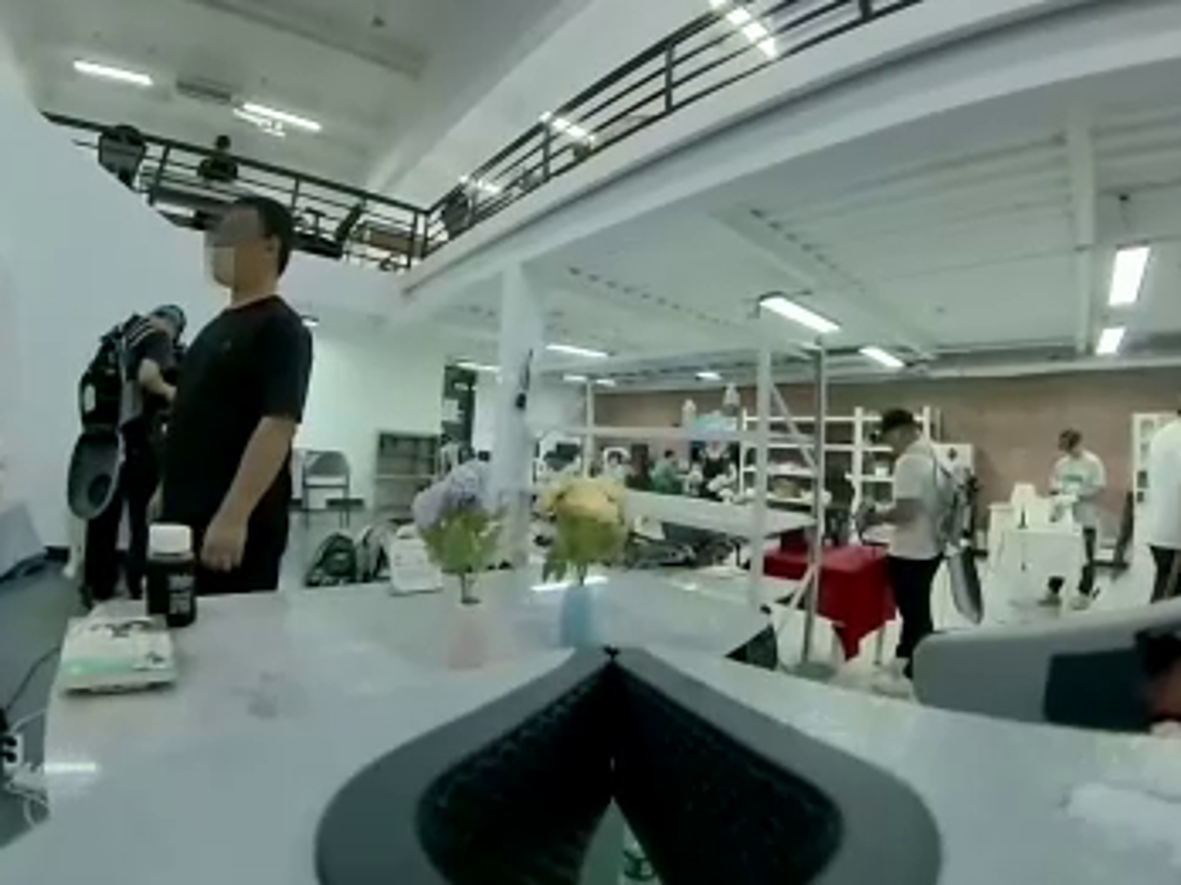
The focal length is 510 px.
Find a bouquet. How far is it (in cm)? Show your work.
Pixel: (585, 510)
Edge pixels: (585, 479), (585, 578)
Span in the image = 578 − 479 = 99 px
True span ≈ 16.0 cm
Distance = focal length × true span ÷ span in the image = 510 × 16.0 ÷ 99 = 82.4 cm
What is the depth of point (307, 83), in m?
4.940
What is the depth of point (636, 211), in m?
2.847
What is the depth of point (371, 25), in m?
4.683
